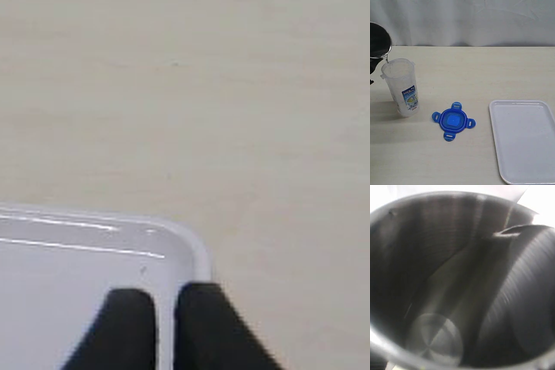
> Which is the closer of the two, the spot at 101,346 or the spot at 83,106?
spot at 101,346
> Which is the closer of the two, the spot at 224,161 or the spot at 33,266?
spot at 33,266
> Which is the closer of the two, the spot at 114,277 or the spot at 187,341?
spot at 187,341
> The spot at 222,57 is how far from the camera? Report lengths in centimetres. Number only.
56.4
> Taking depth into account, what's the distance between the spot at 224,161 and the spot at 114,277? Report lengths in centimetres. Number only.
10.7
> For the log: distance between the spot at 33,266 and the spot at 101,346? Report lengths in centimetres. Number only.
31.4
